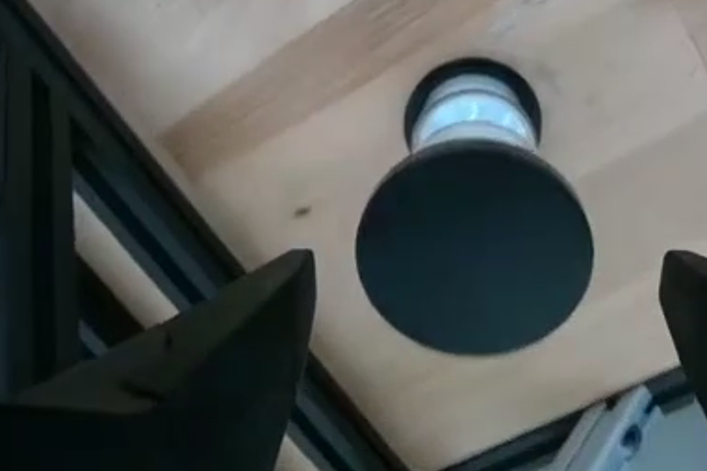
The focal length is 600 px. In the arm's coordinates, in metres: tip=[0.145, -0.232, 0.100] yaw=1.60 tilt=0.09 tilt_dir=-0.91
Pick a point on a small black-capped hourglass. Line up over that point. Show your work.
Small black-capped hourglass: pixel (474, 227)
Where the gripper would land: (486, 246)
Error right in the image ≈ -0.003 m
Error up in the image ≈ 0.004 m
Image right, in the arm's axes = (cos(yaw), sin(yaw)) = (cos(1.60), sin(1.60)) = (-0.029, 1.000)
Image up, in the arm's axes = (-sin(yaw), cos(yaw)) = (-1.000, -0.029)
Move = error right × image right + error up × image up = -0.003 × (-0.029, 1.000) + 0.004 × (-1.000, -0.029) = (-0.004, -0.003) m
Goal = tip + move = (0.145, -0.232) + (-0.004, -0.003) = (0.141, -0.235) m
Distance to move = √((-0.004)² + (-0.003)²) = 0.005 m
Lined up before moving (within 0.02 m)? 0.005 < 0.02, so yes
